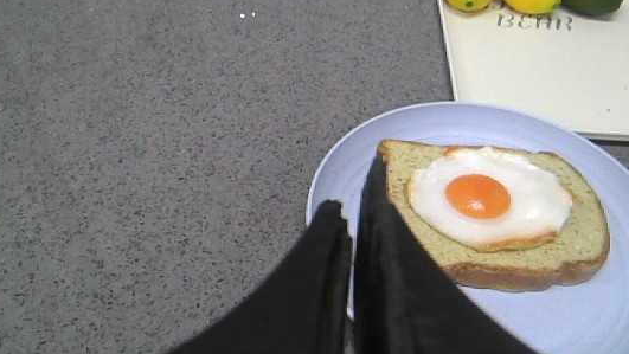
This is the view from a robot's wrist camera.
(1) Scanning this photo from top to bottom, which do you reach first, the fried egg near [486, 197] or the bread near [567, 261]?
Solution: the fried egg
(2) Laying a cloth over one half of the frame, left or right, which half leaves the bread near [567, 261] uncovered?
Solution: left
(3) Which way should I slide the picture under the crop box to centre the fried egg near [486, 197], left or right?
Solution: left
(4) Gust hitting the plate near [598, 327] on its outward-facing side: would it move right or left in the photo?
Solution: left
